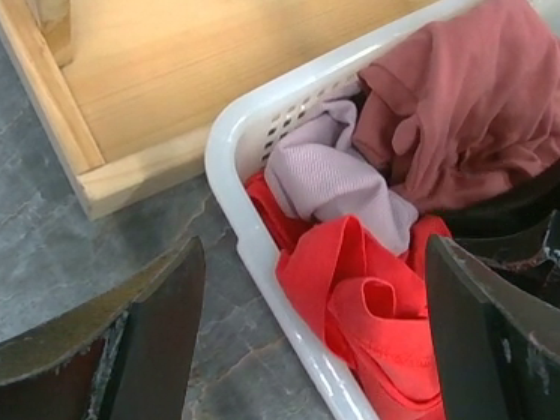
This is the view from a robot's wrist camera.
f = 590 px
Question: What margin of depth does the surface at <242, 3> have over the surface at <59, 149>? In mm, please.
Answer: 96

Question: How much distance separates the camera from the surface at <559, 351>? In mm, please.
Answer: 76

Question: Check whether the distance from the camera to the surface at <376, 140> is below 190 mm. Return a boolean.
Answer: false

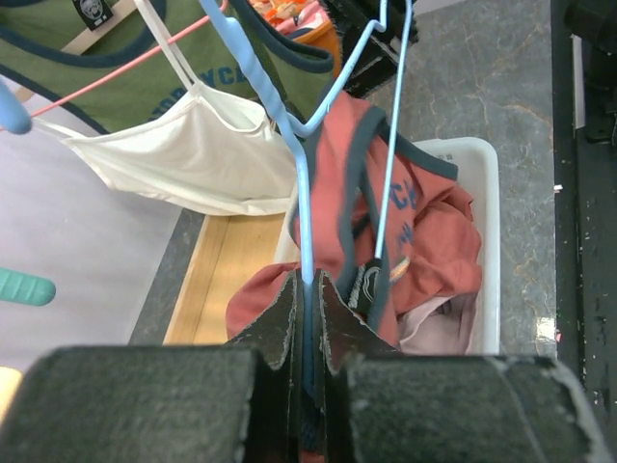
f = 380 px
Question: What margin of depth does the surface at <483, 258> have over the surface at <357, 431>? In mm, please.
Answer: 348

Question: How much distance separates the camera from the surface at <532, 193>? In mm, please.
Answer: 480

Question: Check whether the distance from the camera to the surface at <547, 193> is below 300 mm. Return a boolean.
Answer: false

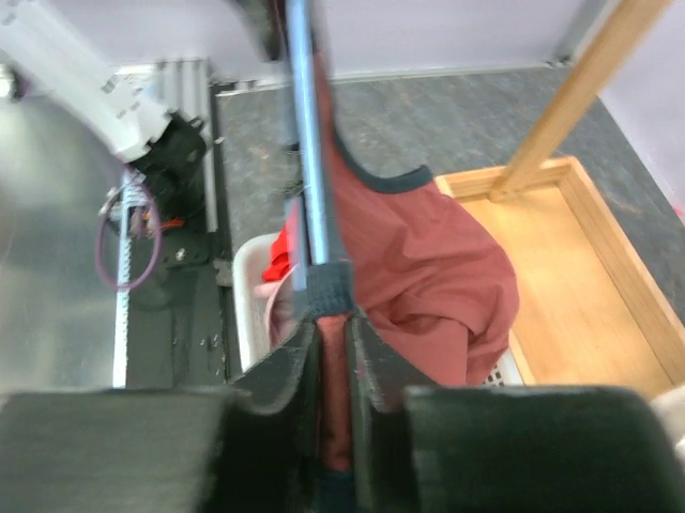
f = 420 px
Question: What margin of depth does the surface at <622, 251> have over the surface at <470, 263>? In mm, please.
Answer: 153

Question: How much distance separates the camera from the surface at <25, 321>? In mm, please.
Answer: 509

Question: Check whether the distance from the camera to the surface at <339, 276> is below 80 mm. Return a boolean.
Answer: false

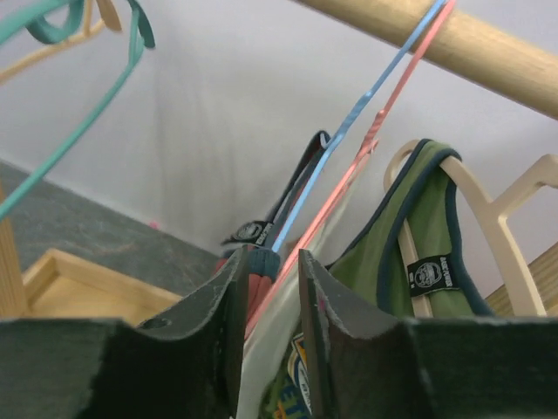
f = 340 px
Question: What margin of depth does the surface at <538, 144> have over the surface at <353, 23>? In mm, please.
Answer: 298

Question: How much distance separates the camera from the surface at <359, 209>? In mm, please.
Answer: 618

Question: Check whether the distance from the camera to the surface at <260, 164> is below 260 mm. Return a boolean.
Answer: false

